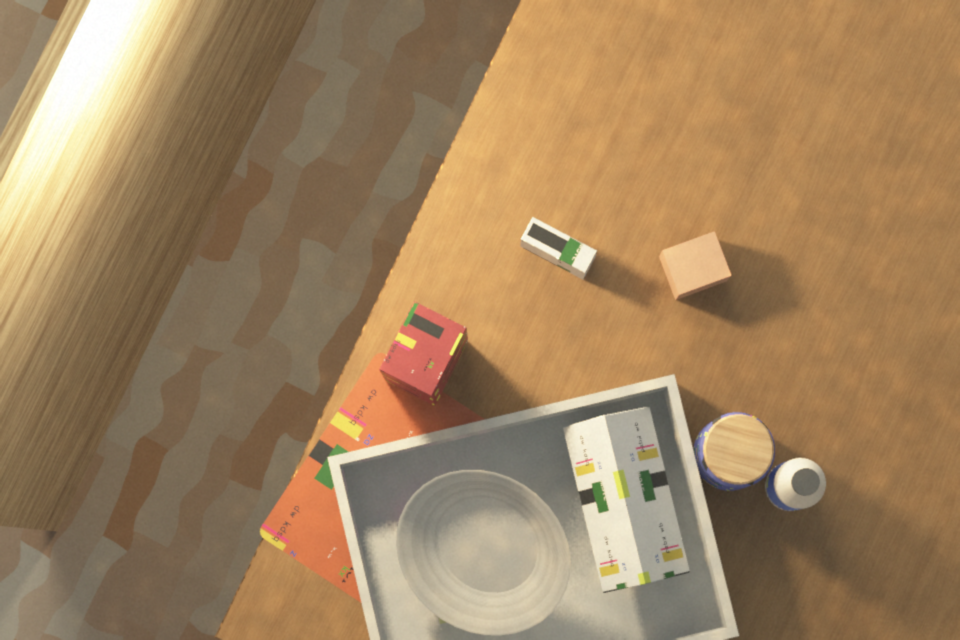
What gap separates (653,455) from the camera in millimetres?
3012

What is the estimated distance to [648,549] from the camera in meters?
2.975

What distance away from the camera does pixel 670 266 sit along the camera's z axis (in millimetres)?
3035

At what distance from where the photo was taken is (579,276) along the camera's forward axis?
10.112ft

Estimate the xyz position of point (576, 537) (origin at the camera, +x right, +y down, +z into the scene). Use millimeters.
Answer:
(110, 249, 3065)

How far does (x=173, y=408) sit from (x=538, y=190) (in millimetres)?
921

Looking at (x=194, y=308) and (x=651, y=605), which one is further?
(x=194, y=308)

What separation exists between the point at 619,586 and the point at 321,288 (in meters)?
0.992

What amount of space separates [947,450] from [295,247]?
1.140 metres

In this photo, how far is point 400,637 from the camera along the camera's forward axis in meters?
3.055

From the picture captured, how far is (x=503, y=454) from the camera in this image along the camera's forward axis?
3074mm

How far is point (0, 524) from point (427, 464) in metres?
0.624

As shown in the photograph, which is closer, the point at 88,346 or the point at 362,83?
the point at 88,346

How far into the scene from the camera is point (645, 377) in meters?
3.085

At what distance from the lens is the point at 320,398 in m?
3.825

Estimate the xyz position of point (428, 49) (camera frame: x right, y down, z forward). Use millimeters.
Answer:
(-74, -391, 3872)

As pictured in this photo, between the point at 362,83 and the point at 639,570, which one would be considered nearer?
the point at 639,570
